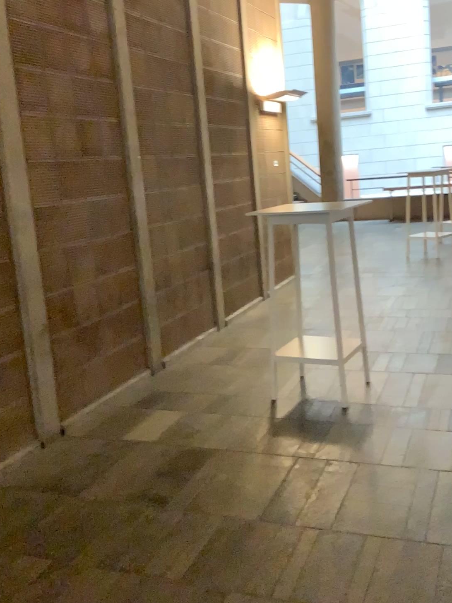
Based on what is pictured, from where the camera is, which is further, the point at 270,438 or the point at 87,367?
the point at 87,367

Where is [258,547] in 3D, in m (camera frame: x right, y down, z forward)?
(0.13, 0.94, 2.61)

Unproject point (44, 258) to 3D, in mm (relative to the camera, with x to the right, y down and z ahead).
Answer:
(-1024, -243, 3767)

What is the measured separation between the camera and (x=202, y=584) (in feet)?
7.94

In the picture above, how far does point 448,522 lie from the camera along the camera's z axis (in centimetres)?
265

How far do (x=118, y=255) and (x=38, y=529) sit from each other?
2.10 meters

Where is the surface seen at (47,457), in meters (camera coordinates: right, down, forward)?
(-0.94, 0.82, 3.57)

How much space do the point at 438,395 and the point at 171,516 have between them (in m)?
1.88

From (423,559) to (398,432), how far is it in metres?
1.12

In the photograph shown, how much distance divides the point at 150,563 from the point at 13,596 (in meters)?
0.49

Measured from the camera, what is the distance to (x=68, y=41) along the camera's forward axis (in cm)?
398

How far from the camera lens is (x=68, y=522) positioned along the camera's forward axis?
2930 millimetres

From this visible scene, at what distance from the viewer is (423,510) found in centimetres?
275

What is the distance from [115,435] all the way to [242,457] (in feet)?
2.71

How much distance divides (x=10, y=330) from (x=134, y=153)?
1.73 m

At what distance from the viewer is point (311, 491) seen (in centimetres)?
299

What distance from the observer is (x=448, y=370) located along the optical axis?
4356mm

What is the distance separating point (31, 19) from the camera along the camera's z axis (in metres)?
3.64

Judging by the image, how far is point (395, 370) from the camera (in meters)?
4.41
